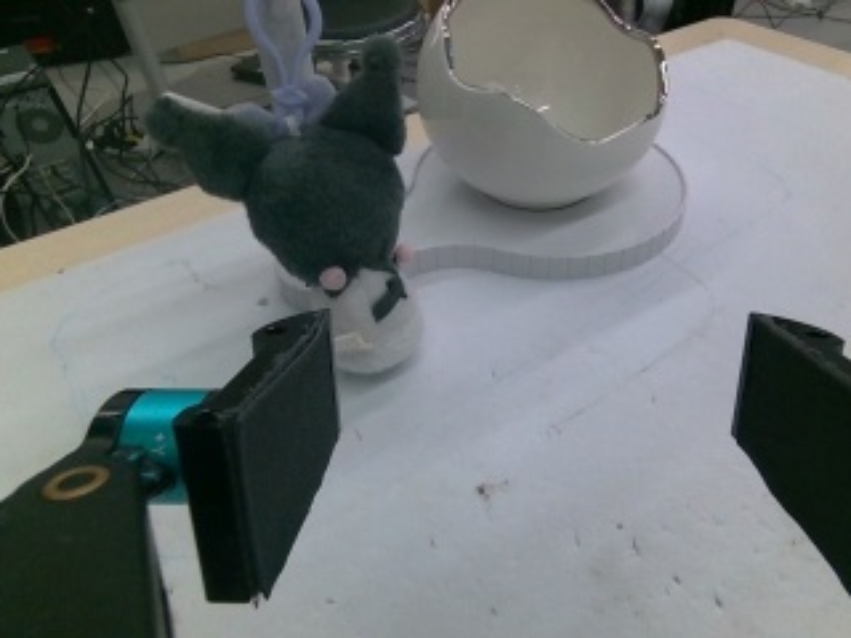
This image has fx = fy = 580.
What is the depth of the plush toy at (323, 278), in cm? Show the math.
Actual span ≈ 10.2 cm
Endpoints: (280, 118), (348, 370)
Span in the image = sqrt((348 - 280)^2 + (370 - 118)^2) = 261 px
Depth = focal length * actual span / span in the image = 580 * 10.2 / 261 = 22.7 cm
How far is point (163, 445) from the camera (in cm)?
7.4
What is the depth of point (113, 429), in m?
0.08
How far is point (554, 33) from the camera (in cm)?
34.1
